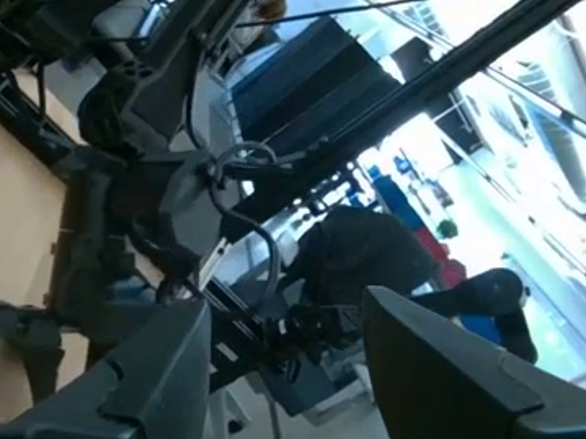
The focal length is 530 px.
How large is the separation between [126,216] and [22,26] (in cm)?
31.7

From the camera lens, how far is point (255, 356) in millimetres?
841

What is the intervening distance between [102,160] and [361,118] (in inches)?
15.15

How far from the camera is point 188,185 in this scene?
14.40 inches

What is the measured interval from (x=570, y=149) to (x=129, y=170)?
513.8cm

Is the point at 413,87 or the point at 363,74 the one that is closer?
the point at 413,87

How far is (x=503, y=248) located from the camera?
510.5cm

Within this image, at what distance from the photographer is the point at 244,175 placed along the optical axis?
683 mm

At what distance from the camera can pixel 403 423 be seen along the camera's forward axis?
0.089 meters

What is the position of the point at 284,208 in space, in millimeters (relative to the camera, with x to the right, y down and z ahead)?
(-13, -15, 711)

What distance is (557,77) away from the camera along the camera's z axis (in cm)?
434.7

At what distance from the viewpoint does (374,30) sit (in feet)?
16.988

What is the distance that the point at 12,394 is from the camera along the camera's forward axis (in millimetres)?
395

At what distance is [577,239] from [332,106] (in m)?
2.463

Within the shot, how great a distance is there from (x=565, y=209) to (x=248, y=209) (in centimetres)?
494.0

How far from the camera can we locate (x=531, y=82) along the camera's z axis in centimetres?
438.3

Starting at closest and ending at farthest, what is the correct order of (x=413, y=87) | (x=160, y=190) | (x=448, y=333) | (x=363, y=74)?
(x=448, y=333) → (x=160, y=190) → (x=413, y=87) → (x=363, y=74)

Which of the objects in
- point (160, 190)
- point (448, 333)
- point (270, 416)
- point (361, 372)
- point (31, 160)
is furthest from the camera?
point (270, 416)

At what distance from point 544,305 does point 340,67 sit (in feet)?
9.251

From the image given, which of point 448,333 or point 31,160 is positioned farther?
point 31,160

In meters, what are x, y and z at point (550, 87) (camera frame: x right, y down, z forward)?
(2.006, -1.040, 4.373)

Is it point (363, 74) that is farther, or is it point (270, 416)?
point (363, 74)

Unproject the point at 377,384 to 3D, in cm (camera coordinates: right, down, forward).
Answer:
(1.5, 3.0, 10.0)
